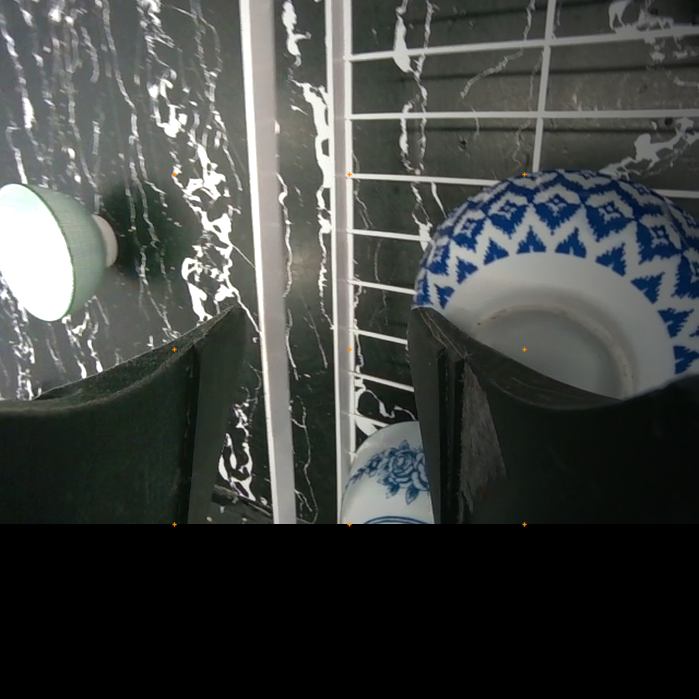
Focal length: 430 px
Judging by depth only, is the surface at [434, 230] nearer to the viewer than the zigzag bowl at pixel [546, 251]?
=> No
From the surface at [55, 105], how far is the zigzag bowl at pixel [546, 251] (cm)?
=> Around 42.5 centimetres.
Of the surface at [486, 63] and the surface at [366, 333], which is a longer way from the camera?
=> Looks like the surface at [366, 333].
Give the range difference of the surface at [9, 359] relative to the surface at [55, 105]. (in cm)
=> 16.7 centimetres.
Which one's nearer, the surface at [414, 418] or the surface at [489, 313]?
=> The surface at [489, 313], I think.
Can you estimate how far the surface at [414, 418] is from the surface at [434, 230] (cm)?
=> approx 12.2 centimetres
